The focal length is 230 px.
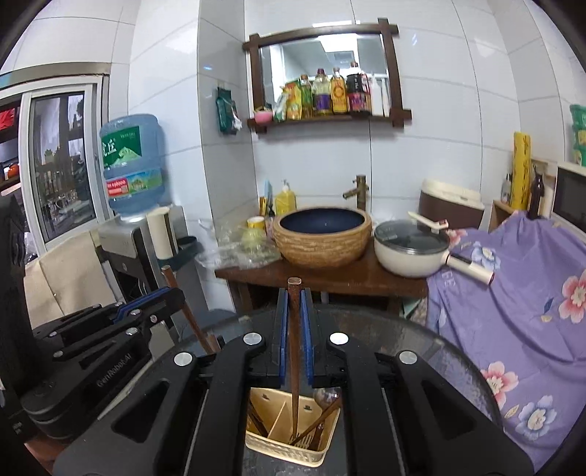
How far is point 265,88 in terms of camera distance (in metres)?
0.968

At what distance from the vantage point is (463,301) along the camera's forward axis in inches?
21.27

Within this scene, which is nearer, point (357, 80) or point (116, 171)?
point (116, 171)

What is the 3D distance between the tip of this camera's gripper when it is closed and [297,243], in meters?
0.617

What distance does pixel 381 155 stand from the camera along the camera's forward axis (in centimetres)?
93.8

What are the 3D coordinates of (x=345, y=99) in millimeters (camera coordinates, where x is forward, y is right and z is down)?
(810, 222, -580)

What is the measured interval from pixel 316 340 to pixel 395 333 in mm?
511

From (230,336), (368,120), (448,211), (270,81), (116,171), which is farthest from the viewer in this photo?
(270,81)

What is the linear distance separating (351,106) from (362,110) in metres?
0.053

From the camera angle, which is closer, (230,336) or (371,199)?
(230,336)

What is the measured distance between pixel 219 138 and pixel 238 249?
46.4 cm

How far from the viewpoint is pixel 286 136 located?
3.400 feet

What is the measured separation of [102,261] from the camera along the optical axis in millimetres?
753

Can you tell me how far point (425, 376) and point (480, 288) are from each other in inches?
28.28

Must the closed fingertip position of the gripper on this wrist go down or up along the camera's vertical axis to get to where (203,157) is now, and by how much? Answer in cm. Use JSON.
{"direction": "up", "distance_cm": 33.0}

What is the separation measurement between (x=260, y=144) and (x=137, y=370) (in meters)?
1.152

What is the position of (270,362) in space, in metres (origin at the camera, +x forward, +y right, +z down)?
(0.071, -0.008, 0.045)

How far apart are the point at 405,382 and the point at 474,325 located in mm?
714

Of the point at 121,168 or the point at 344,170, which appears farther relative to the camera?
the point at 344,170

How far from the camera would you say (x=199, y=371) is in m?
0.064

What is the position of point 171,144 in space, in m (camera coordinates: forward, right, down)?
(0.775, -0.498, -0.374)

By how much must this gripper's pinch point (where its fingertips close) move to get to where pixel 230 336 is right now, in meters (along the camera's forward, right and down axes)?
(0.397, -0.163, 0.223)

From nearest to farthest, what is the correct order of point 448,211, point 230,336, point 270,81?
1. point 230,336
2. point 448,211
3. point 270,81

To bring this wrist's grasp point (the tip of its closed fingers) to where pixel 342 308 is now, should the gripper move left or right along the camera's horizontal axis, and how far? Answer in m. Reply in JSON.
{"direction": "right", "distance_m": 0.138}

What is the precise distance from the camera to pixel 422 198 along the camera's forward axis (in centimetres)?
82.3

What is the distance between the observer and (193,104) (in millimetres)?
684

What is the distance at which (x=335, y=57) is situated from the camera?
31.89 inches
